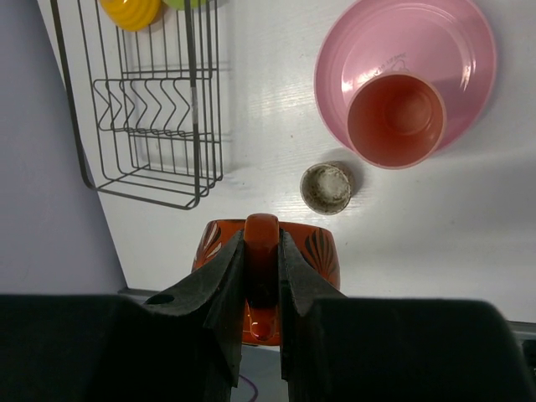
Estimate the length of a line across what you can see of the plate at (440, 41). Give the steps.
Real size: about 19.9 cm
Opposite edges: (315, 74), (495, 74)
Size in pixels = 495 - 315 = 180 px
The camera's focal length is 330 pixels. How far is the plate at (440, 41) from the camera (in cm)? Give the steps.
Distance = focal length * real size / size in pixels = 330 * 19.9 / 180 = 36.5 cm
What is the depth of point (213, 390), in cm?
7.6
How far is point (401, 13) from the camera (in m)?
0.38
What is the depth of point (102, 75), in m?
0.62
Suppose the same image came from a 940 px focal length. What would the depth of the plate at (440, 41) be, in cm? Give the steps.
Distance = focal length * real size / size in pixels = 940 * 19.9 / 180 = 103.9 cm
